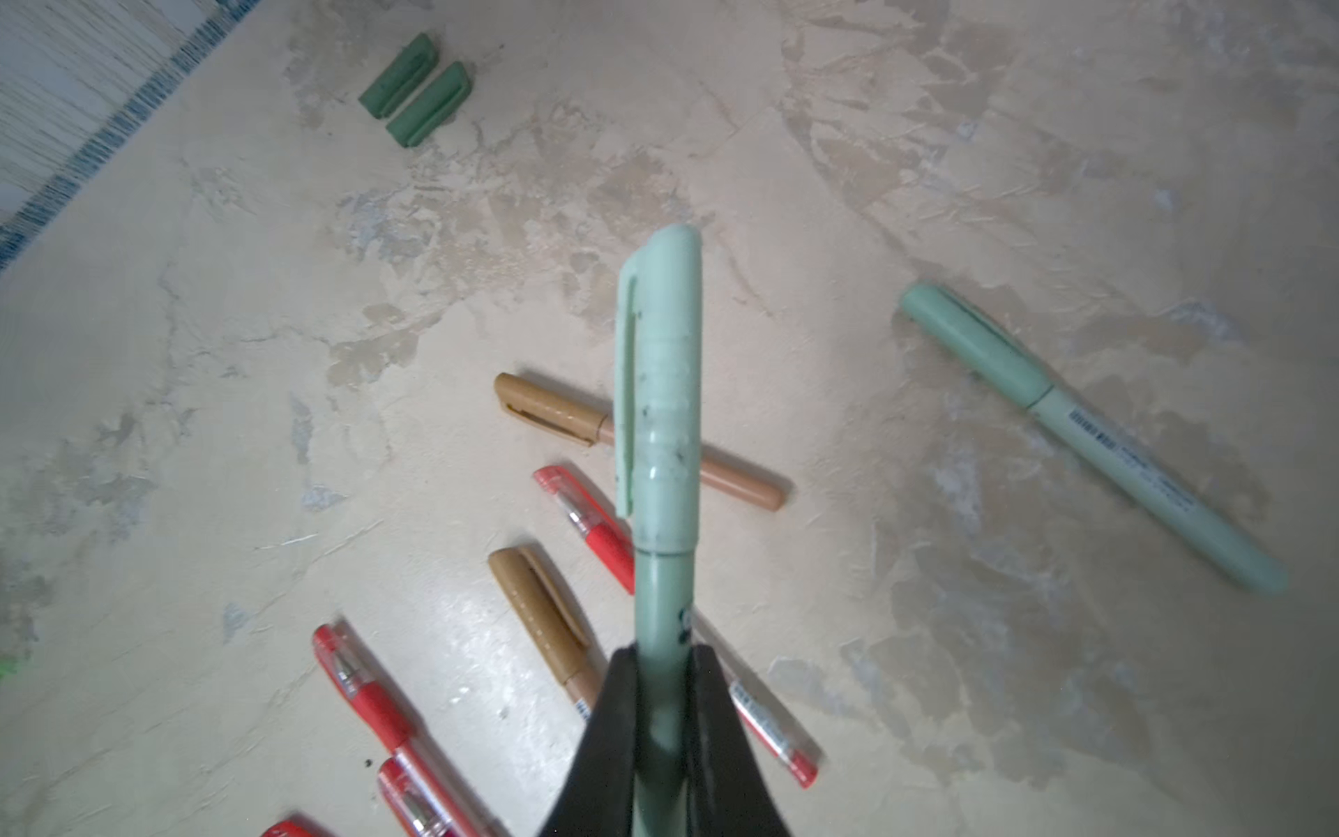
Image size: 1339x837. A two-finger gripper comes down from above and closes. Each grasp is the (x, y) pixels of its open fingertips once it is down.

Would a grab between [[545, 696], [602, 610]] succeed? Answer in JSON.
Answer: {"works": true}

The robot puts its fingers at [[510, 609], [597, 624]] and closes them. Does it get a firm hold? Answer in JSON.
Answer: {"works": false, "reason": "slips"}

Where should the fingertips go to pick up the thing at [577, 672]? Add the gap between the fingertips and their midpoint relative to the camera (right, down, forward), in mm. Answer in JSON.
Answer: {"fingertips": [[517, 651], [588, 582]], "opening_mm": 40, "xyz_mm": [-46, 80, 198]}

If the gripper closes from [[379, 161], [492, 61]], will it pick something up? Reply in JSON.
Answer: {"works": true}

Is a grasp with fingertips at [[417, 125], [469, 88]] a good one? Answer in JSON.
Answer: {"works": false, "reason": "too_narrow"}

